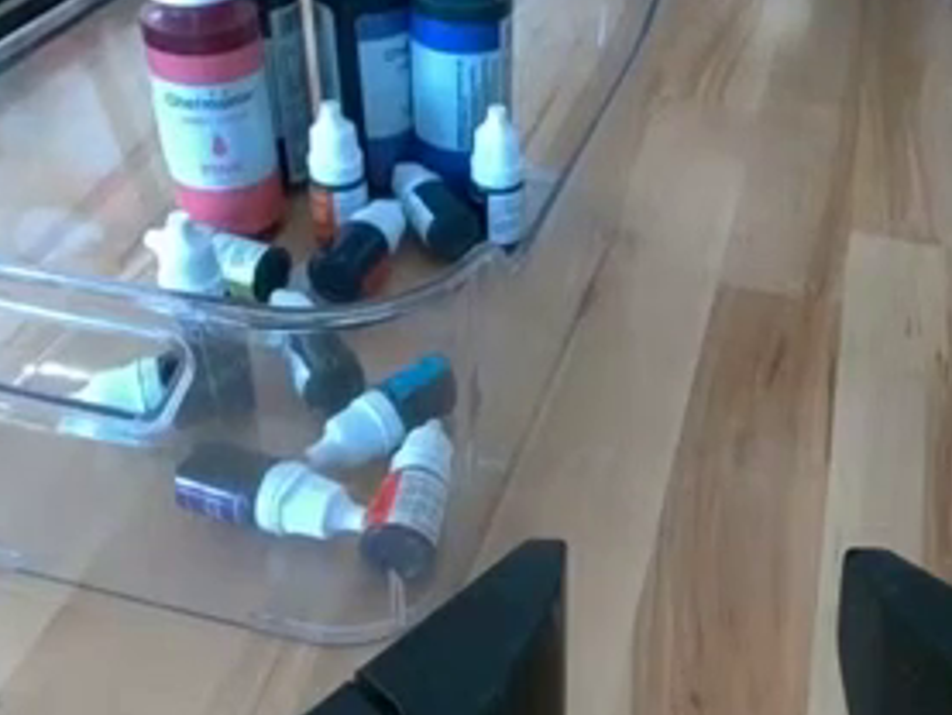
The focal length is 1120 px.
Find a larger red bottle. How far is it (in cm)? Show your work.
Location: (197, 39)
Edge pixels: (148, 53), (260, 35)
Size in the image = √((260 − 148)² + (53 − 35)²) = 113 px
Actual size ≈ 3.4 cm
Depth = focal length × actual size ÷ size in the image = 1120 × 3.4 ÷ 113 = 33.7 cm
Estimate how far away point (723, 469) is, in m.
0.320
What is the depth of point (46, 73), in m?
0.472
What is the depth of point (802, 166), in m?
0.458
